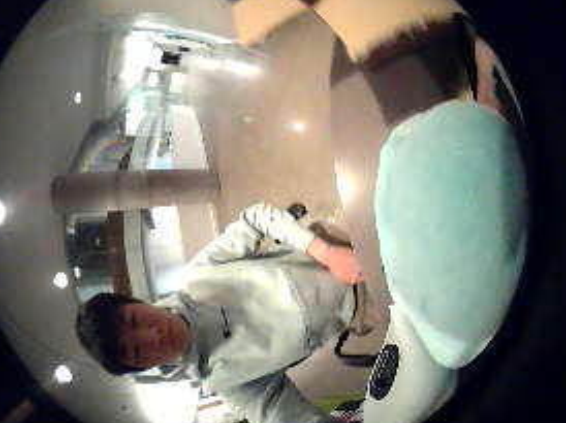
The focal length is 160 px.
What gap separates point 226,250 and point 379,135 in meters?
0.478

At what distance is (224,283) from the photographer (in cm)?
41.1

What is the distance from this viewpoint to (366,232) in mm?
260

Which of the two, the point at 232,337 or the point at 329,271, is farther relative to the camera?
the point at 329,271

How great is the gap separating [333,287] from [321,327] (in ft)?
0.406

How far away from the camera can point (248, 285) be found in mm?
423

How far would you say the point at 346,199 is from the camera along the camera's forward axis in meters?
0.280

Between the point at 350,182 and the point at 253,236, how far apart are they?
34.0 cm

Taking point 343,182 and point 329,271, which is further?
point 329,271

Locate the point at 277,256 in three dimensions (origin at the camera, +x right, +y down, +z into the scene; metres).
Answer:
(-0.014, 0.145, 0.503)

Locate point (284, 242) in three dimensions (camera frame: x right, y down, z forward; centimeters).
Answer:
(0.5, 9.5, 49.2)

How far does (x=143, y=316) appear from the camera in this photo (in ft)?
0.730

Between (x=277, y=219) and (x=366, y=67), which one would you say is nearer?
(x=366, y=67)

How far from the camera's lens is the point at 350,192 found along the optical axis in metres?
0.272

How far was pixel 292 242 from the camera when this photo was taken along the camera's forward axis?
475mm

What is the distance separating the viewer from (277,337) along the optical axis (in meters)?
0.363

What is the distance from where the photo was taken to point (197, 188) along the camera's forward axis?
2.305 meters

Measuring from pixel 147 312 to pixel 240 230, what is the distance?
0.347 m

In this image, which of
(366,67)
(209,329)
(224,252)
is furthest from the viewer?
(224,252)

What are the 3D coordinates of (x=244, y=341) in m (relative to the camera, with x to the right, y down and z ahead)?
(-0.084, 0.334, 0.333)

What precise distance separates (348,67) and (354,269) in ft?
1.477

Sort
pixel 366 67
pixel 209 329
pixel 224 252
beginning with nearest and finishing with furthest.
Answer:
pixel 366 67 < pixel 209 329 < pixel 224 252

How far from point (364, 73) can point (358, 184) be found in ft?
0.642
